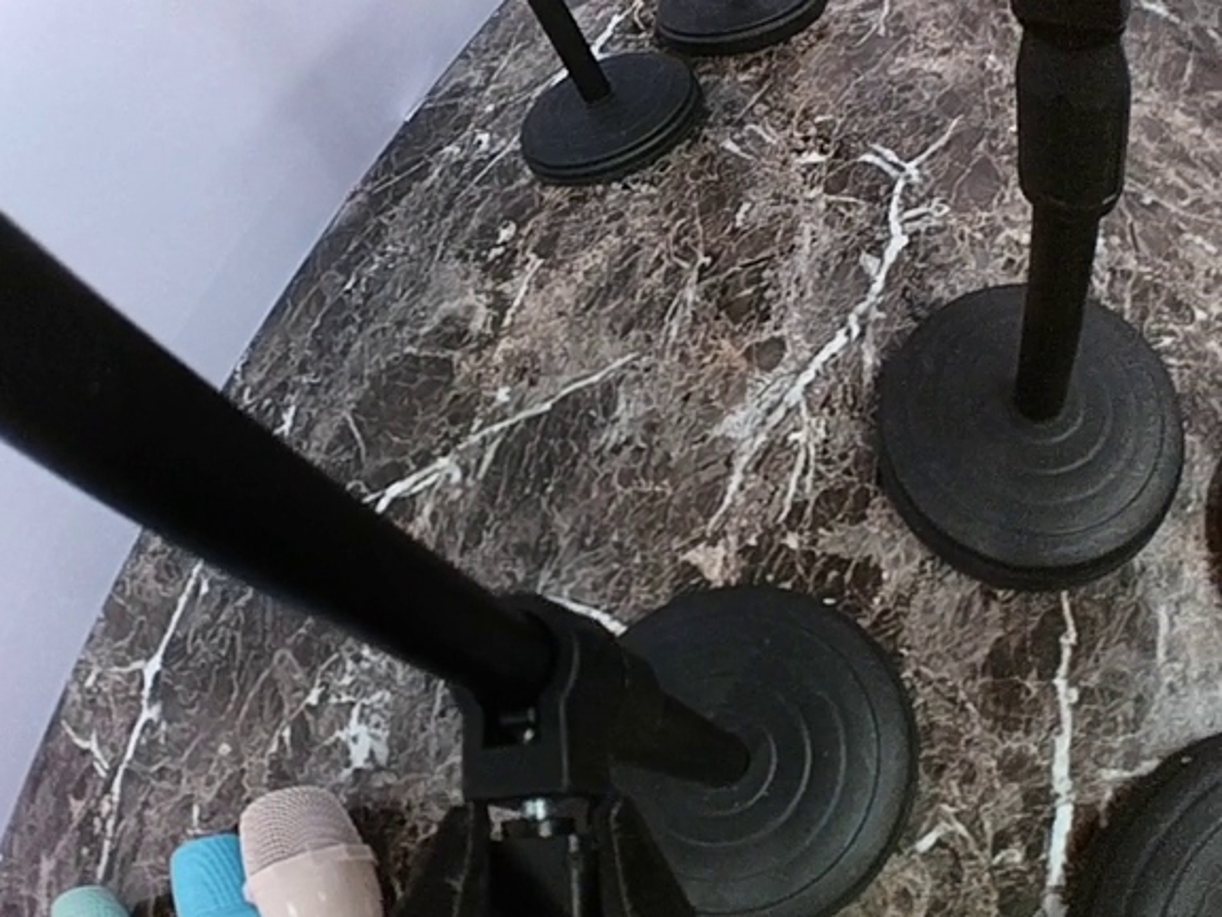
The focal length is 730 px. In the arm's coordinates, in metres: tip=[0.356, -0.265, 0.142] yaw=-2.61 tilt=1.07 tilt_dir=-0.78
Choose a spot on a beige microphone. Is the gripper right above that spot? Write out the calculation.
Beige microphone: at (315, 892)
Where the gripper would land: (717, 843)
Error right in the picture ≈ -0.127 m
Error up in the picture ≈ -0.015 m
Picture right, in the arm's axes = (cos(yaw), sin(yaw)) = (cos(-2.61), sin(-2.61)) = (-0.862, -0.507)
Picture up, in the arm's axes = (-sin(yaw), cos(yaw)) = (0.507, -0.862)
Move = error right · picture right + error up · picture up = -0.127 · (-0.862, -0.507) + (-0.015) · (0.507, -0.862) = (0.102, 0.077) m
New position = tip + move = (0.356, -0.265) + (0.102, 0.077) = (0.458, -0.188) m
Distance to move = √(0.102² + 0.077²) = 0.128 m
Lined up (within 0.02 m)? 0.128 ≥ 0.02, so no
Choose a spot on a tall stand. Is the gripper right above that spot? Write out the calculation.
Tall stand: at (1032, 440)
Where the gripper would land: (717, 843)
Error right in the picture ≈ 0.116 m
Error up in the picture ≈ 0.097 m
Picture right, in the arm's axes = (cos(yaw), sin(yaw)) = (cos(-2.61), sin(-2.61)) = (-0.862, -0.507)
Picture up, in the arm's axes = (-sin(yaw), cos(yaw)) = (0.507, -0.862)
Move = error right · picture right + error up · picture up = 0.116 · (-0.862, -0.507) + 0.097 · (0.507, -0.862) = (-0.051, -0.142) m
New position = tip + move = (0.356, -0.265) + (-0.051, -0.142) = (0.305, -0.407) m
Distance to move = √((-0.051)² + (-0.142)²) = 0.151 m
Lined up (within 0.02 m)? 0.151 ≥ 0.02, so no
